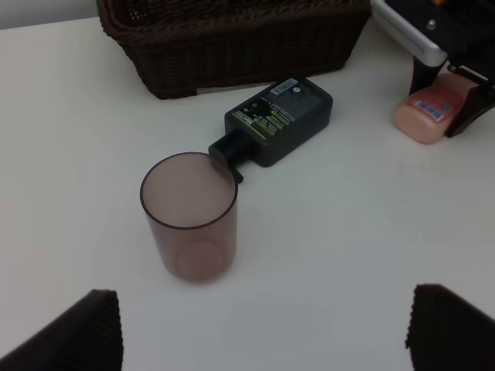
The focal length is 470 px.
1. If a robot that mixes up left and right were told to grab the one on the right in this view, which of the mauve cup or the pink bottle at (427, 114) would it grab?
The mauve cup
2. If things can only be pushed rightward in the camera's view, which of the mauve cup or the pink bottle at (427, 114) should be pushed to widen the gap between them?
The pink bottle
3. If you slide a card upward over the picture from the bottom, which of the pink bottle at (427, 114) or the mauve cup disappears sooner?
The mauve cup
